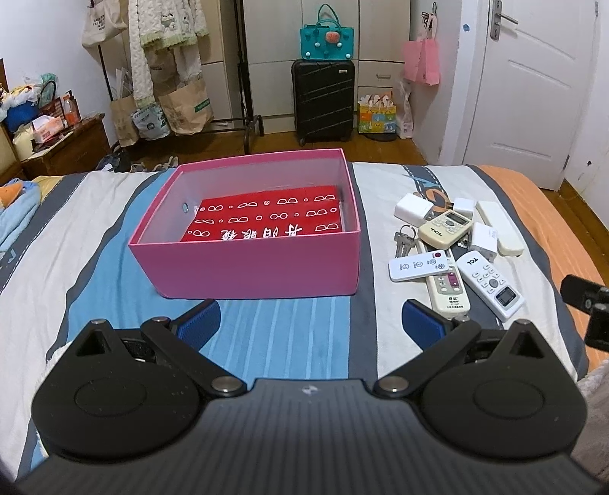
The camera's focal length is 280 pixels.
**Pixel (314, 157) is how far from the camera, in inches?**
17.3 in or so.

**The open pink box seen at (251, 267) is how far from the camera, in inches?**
12.6 in or so.

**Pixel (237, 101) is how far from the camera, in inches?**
68.7 in or so.

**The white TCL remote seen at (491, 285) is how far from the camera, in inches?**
13.3 in or so.

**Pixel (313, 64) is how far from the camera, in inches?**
53.9 in or so.

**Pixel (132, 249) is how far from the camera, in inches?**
12.5 in or so.

